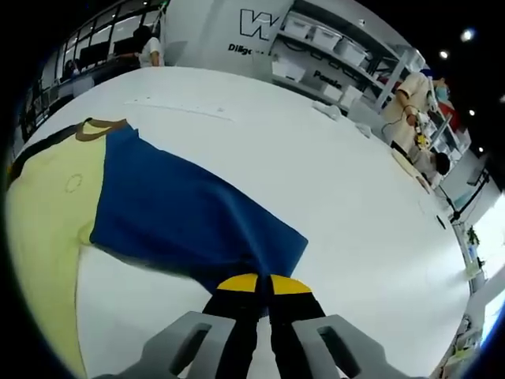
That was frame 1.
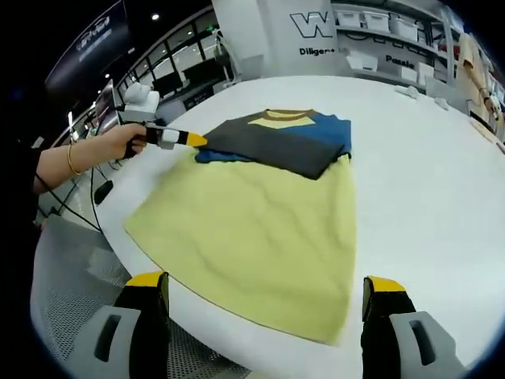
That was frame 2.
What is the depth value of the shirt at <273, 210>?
7.9 inches
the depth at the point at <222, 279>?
6.1 inches
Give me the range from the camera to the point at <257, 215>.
8.0 inches
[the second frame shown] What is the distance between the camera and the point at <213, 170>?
11.5 inches
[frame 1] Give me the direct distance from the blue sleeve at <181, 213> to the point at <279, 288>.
4.1 inches
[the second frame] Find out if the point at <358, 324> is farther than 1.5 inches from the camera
yes
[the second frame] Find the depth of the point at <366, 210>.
6.5 inches
